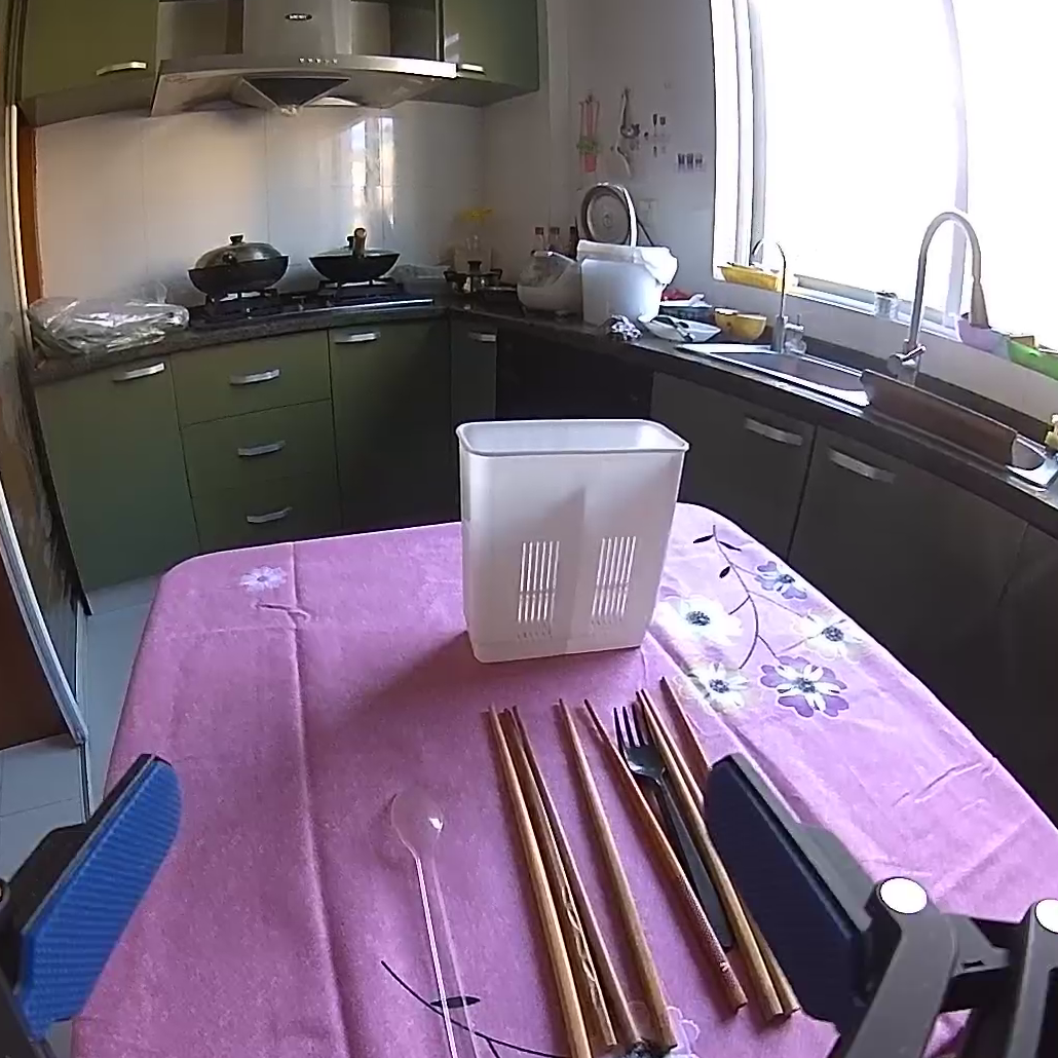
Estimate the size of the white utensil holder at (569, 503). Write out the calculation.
Actual size ≈ 16.4 cm
Opposite edges: (571, 420), (579, 652)
Size in pixels = √((579 − 571)² + (652 − 420)²) = 232 px
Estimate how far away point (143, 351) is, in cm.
151.4
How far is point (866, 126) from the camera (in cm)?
102.1
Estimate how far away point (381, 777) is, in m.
0.357
